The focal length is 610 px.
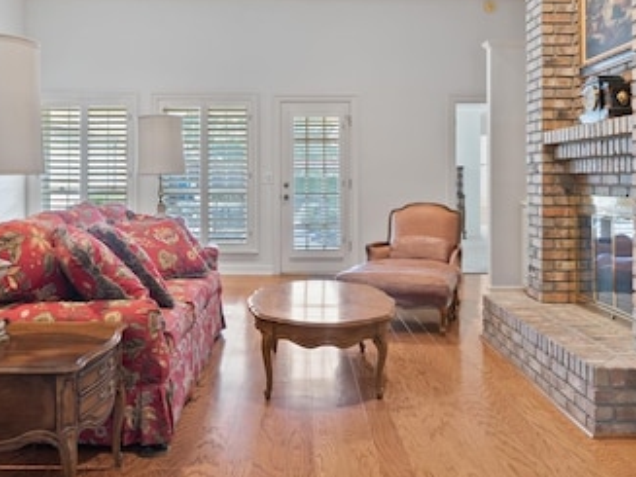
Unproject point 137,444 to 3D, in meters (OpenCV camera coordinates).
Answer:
(-0.76, 0.85, 2.61)

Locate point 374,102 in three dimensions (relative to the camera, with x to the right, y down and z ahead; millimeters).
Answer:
(651, -1595, 6913)

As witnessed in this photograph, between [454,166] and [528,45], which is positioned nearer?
[528,45]

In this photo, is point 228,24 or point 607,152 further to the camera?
point 228,24

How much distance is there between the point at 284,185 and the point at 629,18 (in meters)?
4.31

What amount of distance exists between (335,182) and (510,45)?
257 cm

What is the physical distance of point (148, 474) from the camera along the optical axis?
2.43 meters

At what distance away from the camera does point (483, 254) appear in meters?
8.45

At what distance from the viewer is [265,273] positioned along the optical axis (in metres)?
7.05

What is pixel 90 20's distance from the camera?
6.72 metres

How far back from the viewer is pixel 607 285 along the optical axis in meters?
3.66

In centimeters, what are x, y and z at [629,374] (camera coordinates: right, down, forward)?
(135, 58, 273)

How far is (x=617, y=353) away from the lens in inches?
116

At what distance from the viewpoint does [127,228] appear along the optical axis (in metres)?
3.94

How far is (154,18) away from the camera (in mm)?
6724

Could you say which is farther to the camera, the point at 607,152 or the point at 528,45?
the point at 528,45

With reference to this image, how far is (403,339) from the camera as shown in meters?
4.38

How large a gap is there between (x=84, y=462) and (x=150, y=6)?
5.59 meters

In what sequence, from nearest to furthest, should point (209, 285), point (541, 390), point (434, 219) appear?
point (541, 390) → point (209, 285) → point (434, 219)

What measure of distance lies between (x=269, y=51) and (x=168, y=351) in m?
4.97

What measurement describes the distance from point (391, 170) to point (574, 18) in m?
3.34

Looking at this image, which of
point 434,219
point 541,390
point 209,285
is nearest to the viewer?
point 541,390

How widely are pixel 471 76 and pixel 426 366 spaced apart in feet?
13.9
